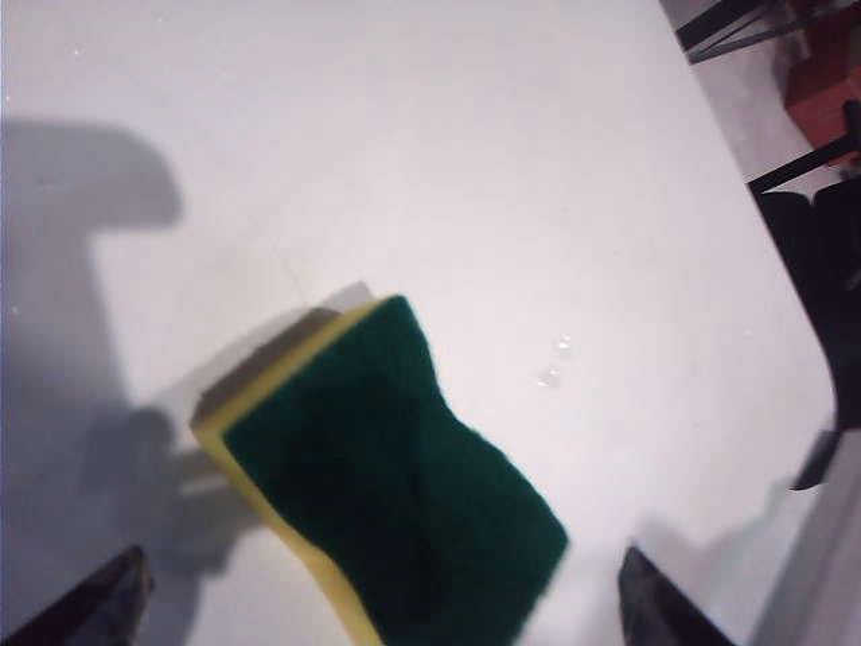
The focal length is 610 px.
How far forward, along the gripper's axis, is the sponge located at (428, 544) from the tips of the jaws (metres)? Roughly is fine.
0.06 m

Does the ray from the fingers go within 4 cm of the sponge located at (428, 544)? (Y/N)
N

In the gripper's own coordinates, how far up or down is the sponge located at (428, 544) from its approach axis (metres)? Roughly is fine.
0.06 m down

